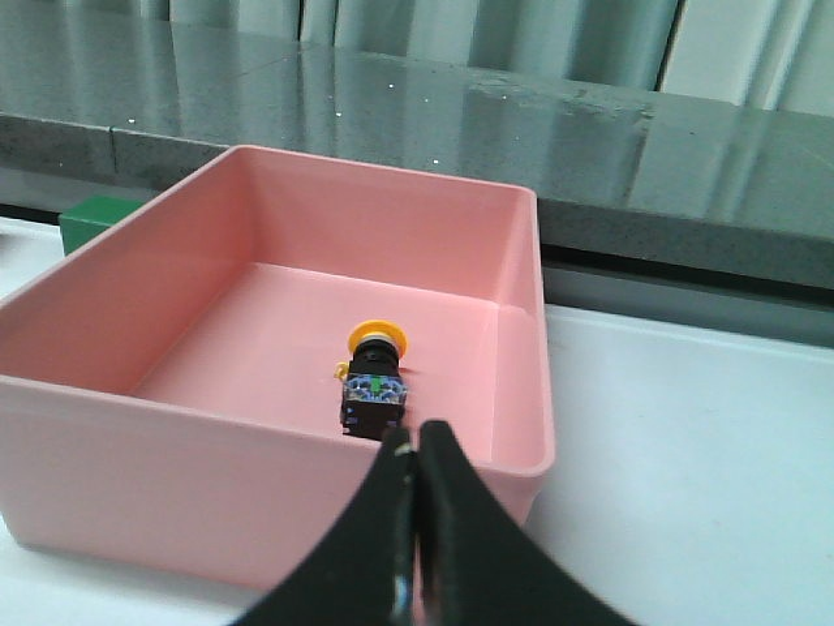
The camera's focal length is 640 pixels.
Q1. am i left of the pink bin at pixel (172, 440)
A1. No

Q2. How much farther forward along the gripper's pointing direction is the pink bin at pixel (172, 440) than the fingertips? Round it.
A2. 0.10 m

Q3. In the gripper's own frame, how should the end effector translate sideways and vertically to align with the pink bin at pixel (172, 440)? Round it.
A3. 0.09 m to the left and 0.06 m down

